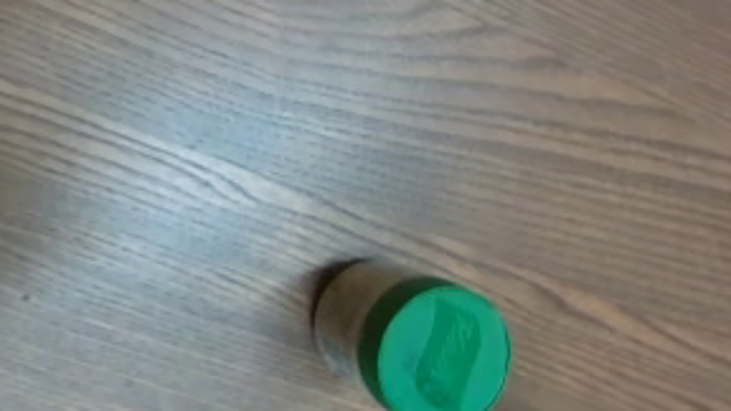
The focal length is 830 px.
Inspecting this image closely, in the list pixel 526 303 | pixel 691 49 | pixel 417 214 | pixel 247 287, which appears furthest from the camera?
pixel 691 49

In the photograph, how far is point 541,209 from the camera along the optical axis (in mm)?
496

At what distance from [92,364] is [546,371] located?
0.26 meters

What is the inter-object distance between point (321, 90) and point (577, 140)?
158mm

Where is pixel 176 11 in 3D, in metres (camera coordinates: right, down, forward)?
(-0.095, -0.098, 0.405)

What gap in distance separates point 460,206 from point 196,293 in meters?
0.15

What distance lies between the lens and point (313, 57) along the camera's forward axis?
0.43 m

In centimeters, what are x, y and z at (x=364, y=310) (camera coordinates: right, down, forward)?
(-0.2, 4.9, 39.2)

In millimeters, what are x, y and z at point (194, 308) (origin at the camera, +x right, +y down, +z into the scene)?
(-89, 53, 419)

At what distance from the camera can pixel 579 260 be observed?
50.8 centimetres

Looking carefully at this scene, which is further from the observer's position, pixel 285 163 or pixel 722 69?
pixel 722 69

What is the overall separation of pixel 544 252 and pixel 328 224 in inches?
5.20

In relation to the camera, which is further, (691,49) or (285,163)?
(691,49)

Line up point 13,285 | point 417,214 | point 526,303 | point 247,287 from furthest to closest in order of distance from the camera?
1. point 526,303
2. point 417,214
3. point 247,287
4. point 13,285

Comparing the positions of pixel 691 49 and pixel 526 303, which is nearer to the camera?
pixel 526 303

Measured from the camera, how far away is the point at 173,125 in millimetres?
408

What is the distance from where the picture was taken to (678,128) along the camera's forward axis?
52.9 centimetres

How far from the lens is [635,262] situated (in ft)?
1.72

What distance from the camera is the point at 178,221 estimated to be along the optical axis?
1.353 ft

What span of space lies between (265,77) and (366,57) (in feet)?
0.19

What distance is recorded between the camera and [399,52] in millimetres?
455

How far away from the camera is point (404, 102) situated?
45.8 cm

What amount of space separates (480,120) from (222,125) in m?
0.15
